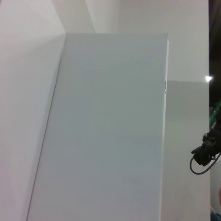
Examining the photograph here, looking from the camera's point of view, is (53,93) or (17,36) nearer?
(17,36)

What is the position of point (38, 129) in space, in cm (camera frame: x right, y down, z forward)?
(-22.9, 6.1, 90.5)

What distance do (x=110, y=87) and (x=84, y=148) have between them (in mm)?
234

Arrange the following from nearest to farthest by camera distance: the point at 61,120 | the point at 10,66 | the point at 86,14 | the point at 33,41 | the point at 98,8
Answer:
1. the point at 10,66
2. the point at 33,41
3. the point at 61,120
4. the point at 86,14
5. the point at 98,8

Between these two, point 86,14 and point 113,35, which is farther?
point 86,14

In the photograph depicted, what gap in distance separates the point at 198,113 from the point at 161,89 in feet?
3.668

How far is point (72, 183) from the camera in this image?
0.881 metres

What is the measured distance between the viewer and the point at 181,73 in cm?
211.7

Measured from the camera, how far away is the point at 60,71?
1.027 meters

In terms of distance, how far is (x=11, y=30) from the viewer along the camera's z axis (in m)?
0.720

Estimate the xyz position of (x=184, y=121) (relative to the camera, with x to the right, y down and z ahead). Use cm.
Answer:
(52.3, 7.7, 197.1)

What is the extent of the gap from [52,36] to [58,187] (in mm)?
507

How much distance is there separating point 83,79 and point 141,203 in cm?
46.3

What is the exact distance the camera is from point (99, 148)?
2.981 ft

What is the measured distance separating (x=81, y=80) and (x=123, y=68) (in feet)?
0.512

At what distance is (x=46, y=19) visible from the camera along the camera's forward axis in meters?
0.927

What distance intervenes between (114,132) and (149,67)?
0.268m

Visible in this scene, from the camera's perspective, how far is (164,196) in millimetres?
1797

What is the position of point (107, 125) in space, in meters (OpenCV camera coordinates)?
(-0.008, 0.050, 0.934)

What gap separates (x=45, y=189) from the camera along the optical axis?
88.3cm

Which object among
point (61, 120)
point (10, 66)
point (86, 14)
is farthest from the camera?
point (86, 14)

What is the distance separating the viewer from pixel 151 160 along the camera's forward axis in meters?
0.878

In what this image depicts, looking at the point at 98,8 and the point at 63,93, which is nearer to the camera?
the point at 63,93
